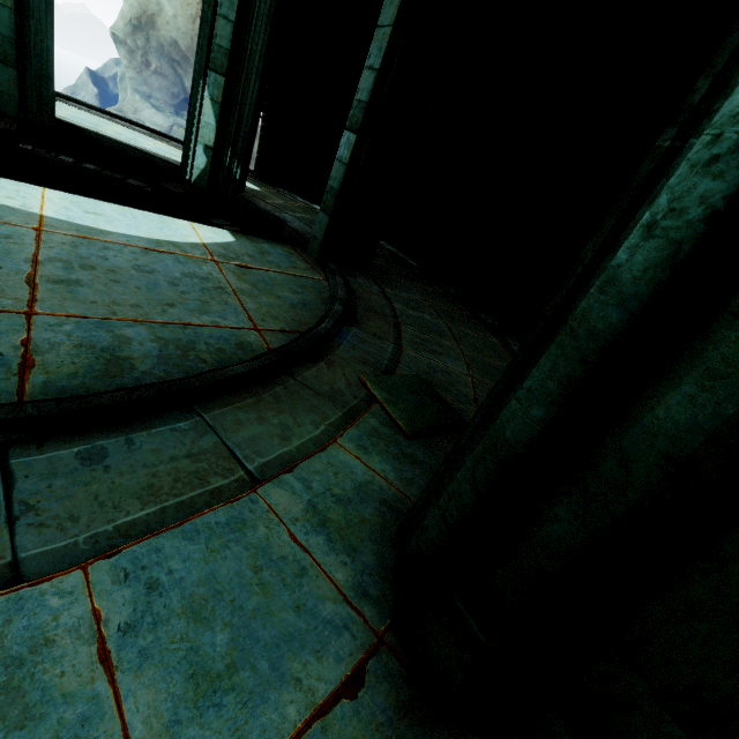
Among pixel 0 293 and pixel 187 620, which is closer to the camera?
pixel 187 620

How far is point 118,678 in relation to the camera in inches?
47.3

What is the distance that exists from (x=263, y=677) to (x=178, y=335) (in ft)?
8.03

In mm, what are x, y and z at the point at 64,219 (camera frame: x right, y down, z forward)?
(-3227, -1580, 3904)

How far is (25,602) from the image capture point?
4.16 feet

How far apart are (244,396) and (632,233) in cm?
230

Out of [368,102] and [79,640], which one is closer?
[79,640]

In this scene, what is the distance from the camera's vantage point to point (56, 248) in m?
3.37

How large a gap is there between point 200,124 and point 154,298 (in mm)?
5482

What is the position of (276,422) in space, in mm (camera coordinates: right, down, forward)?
(-628, 355, 2496)

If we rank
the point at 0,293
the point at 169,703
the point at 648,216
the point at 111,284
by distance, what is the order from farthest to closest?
1. the point at 111,284
2. the point at 0,293
3. the point at 169,703
4. the point at 648,216

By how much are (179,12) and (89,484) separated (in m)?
54.0

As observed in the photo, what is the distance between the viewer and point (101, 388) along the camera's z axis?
7.34 ft

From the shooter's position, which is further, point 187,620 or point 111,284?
point 111,284

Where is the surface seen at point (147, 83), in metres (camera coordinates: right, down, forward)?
(-23.65, -30.41, 39.31)

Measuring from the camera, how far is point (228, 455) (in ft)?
6.92

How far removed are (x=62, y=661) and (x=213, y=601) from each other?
1.52 feet

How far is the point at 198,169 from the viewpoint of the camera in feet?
23.8

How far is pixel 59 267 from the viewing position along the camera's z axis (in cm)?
314

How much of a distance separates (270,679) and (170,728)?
327 millimetres

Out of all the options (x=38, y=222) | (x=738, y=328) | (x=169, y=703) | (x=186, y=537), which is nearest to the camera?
(x=738, y=328)

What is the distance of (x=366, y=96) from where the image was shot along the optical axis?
16.8 ft

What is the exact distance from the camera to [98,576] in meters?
1.41
